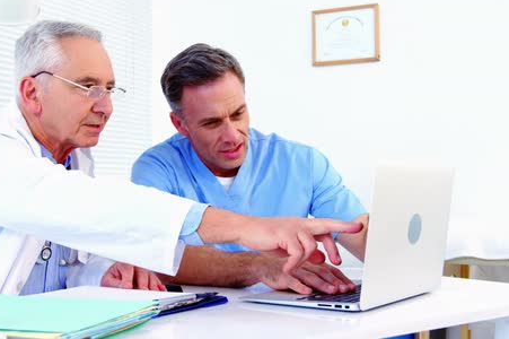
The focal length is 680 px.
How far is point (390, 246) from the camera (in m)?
1.036
